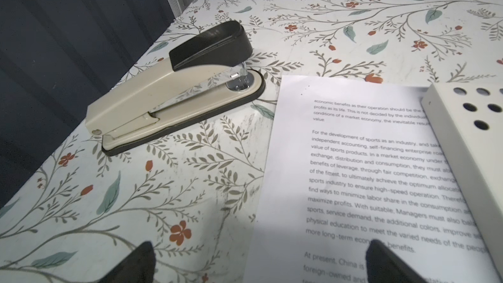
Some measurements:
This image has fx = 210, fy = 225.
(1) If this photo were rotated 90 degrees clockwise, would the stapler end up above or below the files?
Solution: above
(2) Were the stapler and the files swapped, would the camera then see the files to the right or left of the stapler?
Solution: left
